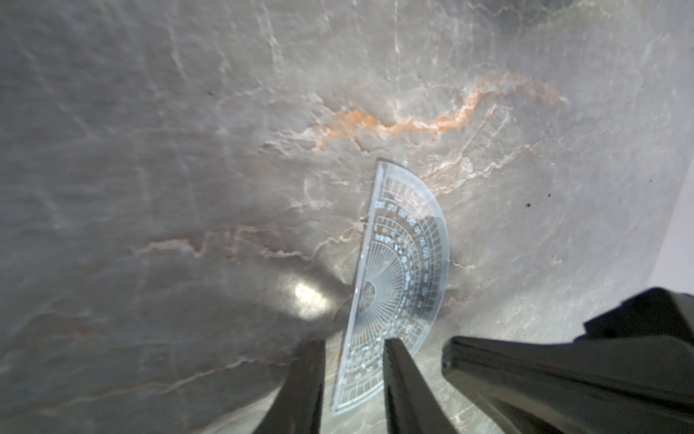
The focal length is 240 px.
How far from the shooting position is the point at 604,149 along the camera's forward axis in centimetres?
20.5

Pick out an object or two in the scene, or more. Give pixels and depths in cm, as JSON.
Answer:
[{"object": "bluish half-round protractor", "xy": [405, 255], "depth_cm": 11.2}]

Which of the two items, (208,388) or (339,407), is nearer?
(208,388)

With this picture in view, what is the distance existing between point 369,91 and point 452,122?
1.79 inches

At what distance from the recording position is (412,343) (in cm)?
12.7

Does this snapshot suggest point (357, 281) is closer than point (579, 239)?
Yes

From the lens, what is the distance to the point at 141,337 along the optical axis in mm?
67

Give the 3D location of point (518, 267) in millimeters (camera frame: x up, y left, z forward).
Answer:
(-35, -118, 169)

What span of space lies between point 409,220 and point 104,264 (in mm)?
100

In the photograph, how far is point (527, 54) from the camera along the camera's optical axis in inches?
5.01

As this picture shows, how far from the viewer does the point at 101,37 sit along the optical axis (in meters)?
0.05

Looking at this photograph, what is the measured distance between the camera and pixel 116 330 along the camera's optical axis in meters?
0.06

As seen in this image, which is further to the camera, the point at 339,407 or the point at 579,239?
the point at 579,239

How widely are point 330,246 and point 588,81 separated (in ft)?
0.70

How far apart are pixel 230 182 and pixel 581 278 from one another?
32.2cm

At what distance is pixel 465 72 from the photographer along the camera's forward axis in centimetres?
10.8

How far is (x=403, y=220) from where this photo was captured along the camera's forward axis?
0.347 ft

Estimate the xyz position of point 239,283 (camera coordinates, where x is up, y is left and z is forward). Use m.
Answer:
(-0.021, 0.035, 0.077)
